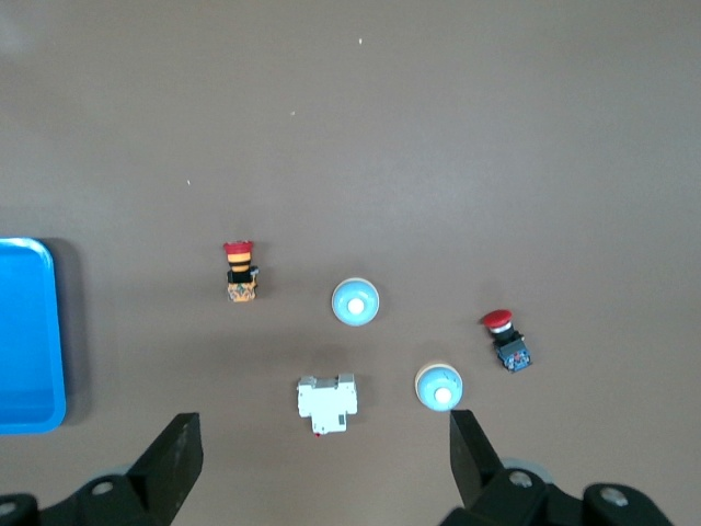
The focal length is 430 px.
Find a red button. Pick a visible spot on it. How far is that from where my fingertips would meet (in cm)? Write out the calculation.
Where the fingertips would meet: pixel (324, 419), depth: about 16.4 cm
Red button: pixel (497, 318), depth: about 55.7 cm
Forward = object depth - fingertip depth = 55.7 - 16.4 = 39.3 cm
Right of the fingertips: about 20.2 cm
Down from the fingertips: about 1.1 cm
Straight-line distance = sqrt(forward^2 + right^2 + down^2) = sqrt(39.3^2 + 20.2^2 + 1.1^2) = 44.2 cm
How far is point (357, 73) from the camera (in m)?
0.55
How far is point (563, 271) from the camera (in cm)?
57.5
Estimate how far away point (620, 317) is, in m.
0.58
